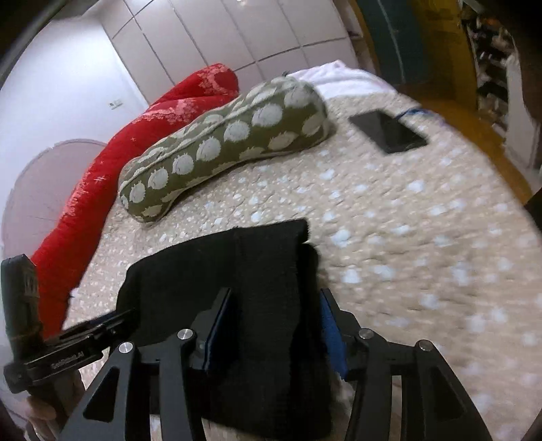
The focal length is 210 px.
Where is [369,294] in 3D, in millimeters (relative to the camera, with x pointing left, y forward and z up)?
(-66, 129, -37)

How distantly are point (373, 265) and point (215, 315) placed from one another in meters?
0.113

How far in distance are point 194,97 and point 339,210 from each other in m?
1.086

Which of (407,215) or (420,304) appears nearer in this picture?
(420,304)

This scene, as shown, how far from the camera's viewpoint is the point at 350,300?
0.133m

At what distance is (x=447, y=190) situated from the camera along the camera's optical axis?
0.457 ft

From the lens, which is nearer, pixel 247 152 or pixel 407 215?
pixel 407 215

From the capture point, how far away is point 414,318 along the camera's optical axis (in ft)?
0.341

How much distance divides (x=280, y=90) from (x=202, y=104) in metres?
0.766

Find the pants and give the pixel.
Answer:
[257, 305]

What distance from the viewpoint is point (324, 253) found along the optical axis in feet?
0.548

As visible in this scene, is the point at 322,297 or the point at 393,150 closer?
the point at 322,297

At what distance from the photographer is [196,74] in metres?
0.828

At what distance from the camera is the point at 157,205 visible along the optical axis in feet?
1.081

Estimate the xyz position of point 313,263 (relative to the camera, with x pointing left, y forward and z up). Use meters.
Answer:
(-0.032, 0.162, -0.018)

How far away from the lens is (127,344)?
63 millimetres

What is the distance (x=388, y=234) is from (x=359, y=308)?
0.065 m

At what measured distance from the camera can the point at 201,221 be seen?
28.0cm

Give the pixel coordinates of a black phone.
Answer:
(388, 131)
